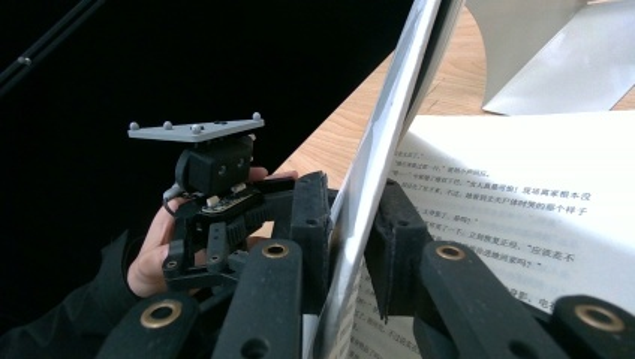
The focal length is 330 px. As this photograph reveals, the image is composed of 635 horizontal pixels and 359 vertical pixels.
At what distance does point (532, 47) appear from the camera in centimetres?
27.8

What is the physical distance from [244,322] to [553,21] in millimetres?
349

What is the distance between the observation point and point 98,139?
1047 mm

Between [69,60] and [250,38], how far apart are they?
0.54 meters

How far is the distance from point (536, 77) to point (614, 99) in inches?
2.54

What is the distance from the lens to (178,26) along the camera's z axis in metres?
1.01

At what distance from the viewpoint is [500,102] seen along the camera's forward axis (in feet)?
0.89

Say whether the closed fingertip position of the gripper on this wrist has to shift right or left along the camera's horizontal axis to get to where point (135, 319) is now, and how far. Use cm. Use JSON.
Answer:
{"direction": "left", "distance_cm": 3.9}

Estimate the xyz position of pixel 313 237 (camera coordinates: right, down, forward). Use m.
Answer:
(-0.001, 0.014, 0.077)

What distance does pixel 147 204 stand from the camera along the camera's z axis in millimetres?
1174

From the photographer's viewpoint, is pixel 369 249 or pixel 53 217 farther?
pixel 53 217

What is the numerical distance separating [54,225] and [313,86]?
3.339 ft

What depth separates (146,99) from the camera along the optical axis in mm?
1054

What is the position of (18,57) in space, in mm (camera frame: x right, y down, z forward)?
(-845, -345, 918)

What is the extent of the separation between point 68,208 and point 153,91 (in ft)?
1.61

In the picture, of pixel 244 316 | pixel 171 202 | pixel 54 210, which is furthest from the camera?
pixel 54 210

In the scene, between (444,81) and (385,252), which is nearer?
(385,252)

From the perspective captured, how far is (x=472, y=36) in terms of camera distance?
373mm

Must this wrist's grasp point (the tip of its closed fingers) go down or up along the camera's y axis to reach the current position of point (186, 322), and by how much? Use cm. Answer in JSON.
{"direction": "down", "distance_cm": 1.7}

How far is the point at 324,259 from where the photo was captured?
78 mm

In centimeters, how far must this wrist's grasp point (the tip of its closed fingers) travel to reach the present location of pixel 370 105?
32.9

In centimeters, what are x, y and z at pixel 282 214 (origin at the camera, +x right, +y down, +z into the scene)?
(-2.6, 2.7, 24.9)

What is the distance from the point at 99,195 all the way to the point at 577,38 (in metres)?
1.29

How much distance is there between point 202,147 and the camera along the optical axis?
0.22 meters

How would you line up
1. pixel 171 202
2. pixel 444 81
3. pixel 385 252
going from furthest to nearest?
pixel 444 81, pixel 171 202, pixel 385 252

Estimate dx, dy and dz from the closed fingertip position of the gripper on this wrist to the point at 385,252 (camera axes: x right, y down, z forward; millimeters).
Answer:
(8, 11, -35)

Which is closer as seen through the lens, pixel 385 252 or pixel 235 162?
pixel 385 252
